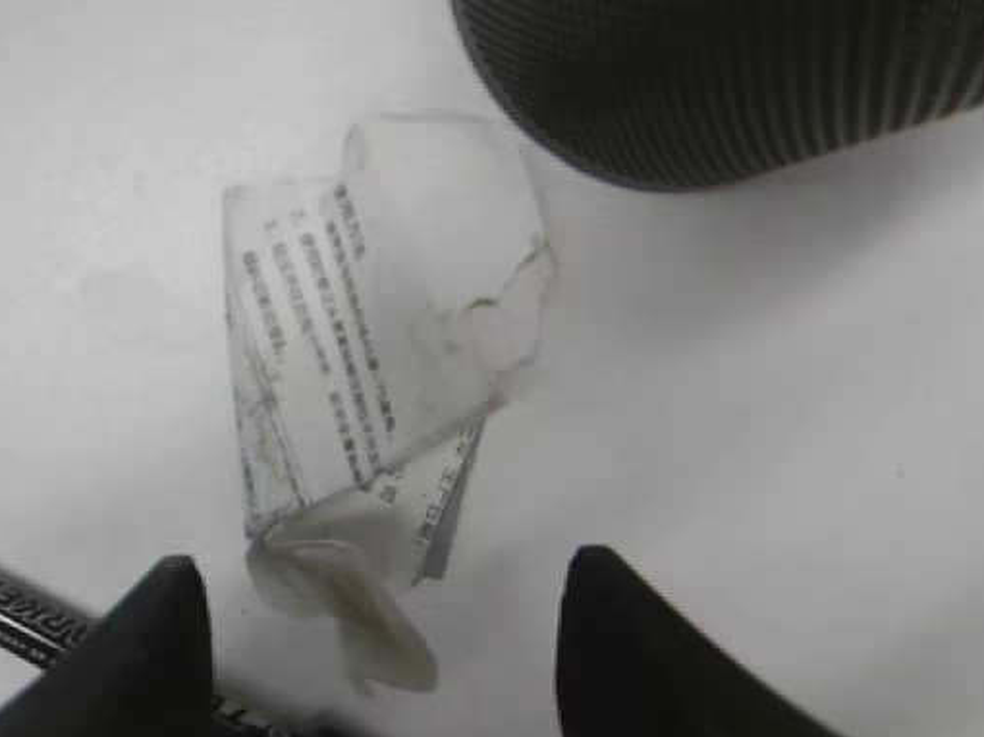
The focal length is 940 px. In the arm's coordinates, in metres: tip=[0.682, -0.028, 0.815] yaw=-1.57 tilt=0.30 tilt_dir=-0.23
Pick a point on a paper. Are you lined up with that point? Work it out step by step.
Paper: pixel (363, 406)
Going straight down, the gripper lands at: (367, 539)
Offset right in the picture ≈ -0.001 m
Offset up in the picture ≈ 0.026 m
Picture right, in the arm's axes = (cos(yaw), sin(yaw)) = (cos(-1.57), sin(-1.57)) = (0.001, -1.000)
Picture up, in the arm's axes = (-sin(yaw), cos(yaw)) = (1.000, 0.001)
Move = offset right × picture right + offset up × picture up = -0.001 × (0.001, -1.000) + 0.026 × (1.000, 0.001) = (0.026, 0.001) m
Target = tip + move = (0.682, -0.028) + (0.026, 0.001) = (0.708, -0.027) m
Length of the move = √(0.026² + 0.001²) = 0.026 m
Lined up (within 0.02 m)? 0.026 ≥ 0.02, so no
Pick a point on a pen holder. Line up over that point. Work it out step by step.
Pen holder: pixel (658, 95)
Going straight down, the gripper lands at: (367, 539)
Offset right in the picture ≈ 0.035 m
Offset up in the picture ≈ 0.067 m
Picture right, in the arm's axes = (cos(yaw), sin(yaw)) = (cos(-1.57), sin(-1.57)) = (0.001, -1.000)
Picture up, in the arm's axes = (-sin(yaw), cos(yaw)) = (1.000, 0.001)
Move = offset right × picture right + offset up × picture up = 0.035 × (0.001, -1.000) + 0.067 × (1.000, 0.001) = (0.067, -0.035) m
Target = tip + move = (0.682, -0.028) + (0.067, -0.035) = (0.749, -0.063) m
Length of the move = √(0.067² + (-0.035)²) = 0.076 m
Lined up before moving (within 0.02 m)? 0.076 ≥ 0.02, so no
